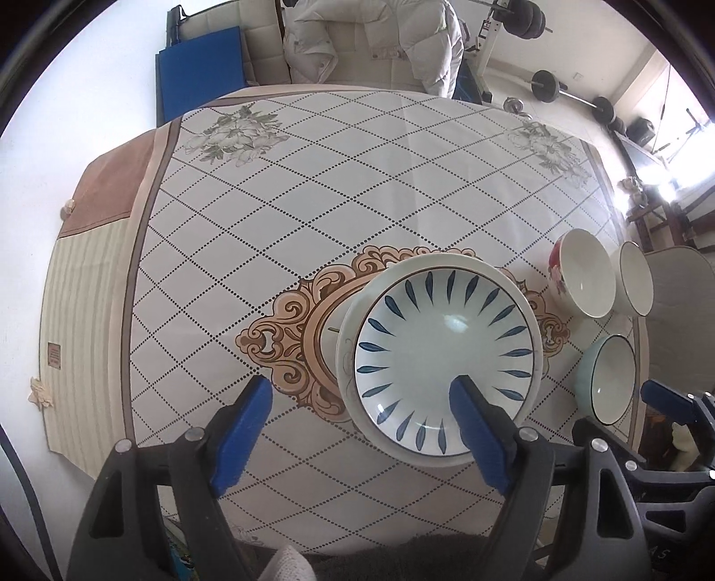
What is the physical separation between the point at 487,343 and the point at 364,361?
0.414 ft

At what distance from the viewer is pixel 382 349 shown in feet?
0.830

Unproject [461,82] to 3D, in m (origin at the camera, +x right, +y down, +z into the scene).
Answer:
(0.569, -1.222, 1.065)

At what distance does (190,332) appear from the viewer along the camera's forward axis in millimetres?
279

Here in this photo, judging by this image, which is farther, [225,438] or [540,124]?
[540,124]

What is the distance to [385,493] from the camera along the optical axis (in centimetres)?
24.6

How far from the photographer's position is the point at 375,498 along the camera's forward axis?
9.64 inches

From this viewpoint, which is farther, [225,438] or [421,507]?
[421,507]

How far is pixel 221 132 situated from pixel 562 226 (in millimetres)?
549

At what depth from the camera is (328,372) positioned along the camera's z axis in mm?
272

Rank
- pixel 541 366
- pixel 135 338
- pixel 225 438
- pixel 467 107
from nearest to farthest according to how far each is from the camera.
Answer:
1. pixel 225 438
2. pixel 541 366
3. pixel 135 338
4. pixel 467 107

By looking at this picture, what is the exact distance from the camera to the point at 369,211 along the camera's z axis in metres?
0.306

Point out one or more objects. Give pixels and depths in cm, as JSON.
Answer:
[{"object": "patterned tabletop", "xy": [358, 179], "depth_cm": 31.5}, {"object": "larger white plate", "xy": [346, 353], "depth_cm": 23.6}]

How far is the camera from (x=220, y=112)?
34.6 cm

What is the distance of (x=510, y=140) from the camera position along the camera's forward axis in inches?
13.25

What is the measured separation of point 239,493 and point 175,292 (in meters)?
0.259

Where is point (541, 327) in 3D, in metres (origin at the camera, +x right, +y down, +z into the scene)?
(0.224, 0.030, 0.282)

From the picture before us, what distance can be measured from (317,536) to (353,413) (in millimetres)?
183
